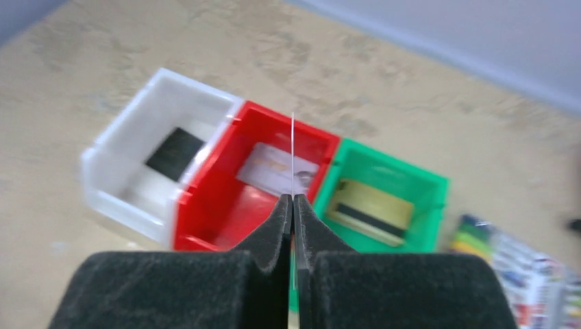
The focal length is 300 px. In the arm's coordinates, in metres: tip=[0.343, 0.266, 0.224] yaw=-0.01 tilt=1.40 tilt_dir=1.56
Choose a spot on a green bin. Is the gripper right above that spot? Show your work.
Green bin: at (364, 164)
Spot straight below the gripper: (291, 273)
Gap right in the picture ≈ 0.080 m
Gap up in the picture ≈ 0.109 m
Picture right, in the arm's axes = (cos(yaw), sin(yaw)) = (cos(-0.01), sin(-0.01)) = (1.000, -0.010)
Picture up, in the arm's axes = (-sin(yaw), cos(yaw)) = (0.010, 1.000)
Move = gap right × picture right + gap up × picture up = 0.080 × (1.000, -0.010) + 0.109 × (0.010, 1.000) = (0.081, 0.108) m
New position = tip + move = (0.343, 0.266) + (0.081, 0.108) = (0.424, 0.374) m
Distance to move = √(0.081² + 0.108²) = 0.135 m
Lined up (within 0.02 m)? 0.135 ≥ 0.02, so no
